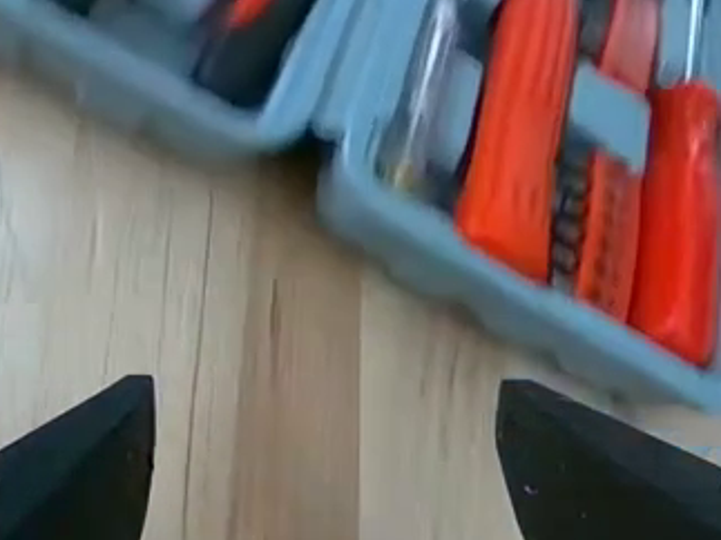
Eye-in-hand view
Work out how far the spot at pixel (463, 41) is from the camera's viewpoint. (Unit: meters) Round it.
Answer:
0.19 meters
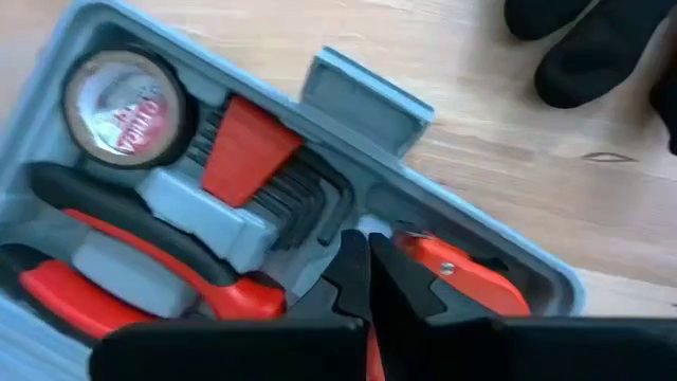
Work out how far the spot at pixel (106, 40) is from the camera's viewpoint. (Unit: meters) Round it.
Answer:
0.12 meters
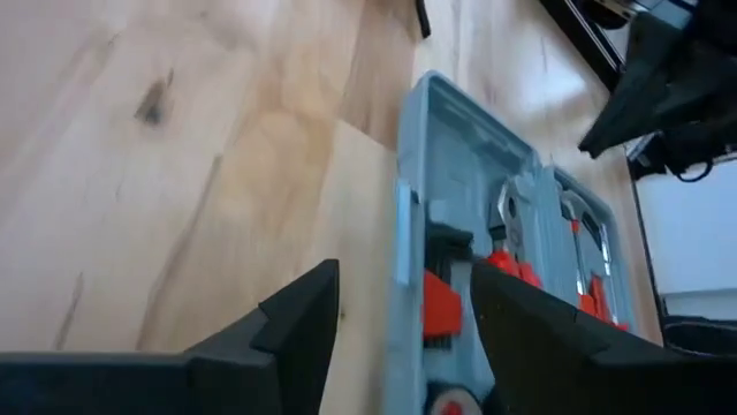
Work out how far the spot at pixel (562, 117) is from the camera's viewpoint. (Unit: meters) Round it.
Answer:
0.39 meters
